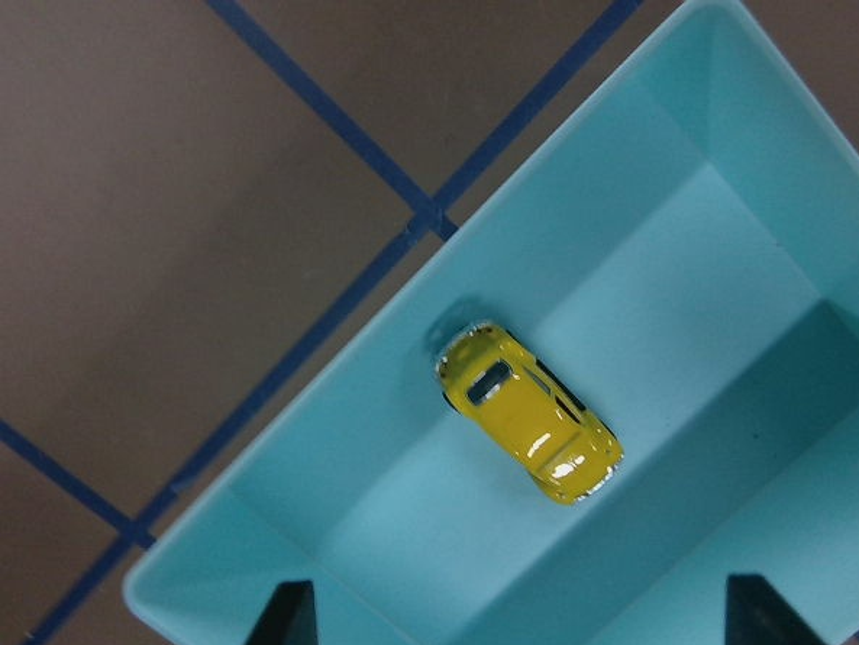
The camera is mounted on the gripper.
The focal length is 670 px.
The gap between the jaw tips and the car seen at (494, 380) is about 16.4 centimetres.
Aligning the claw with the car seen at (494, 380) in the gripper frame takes 0.1 centimetres to the right and 2.8 centimetres up.
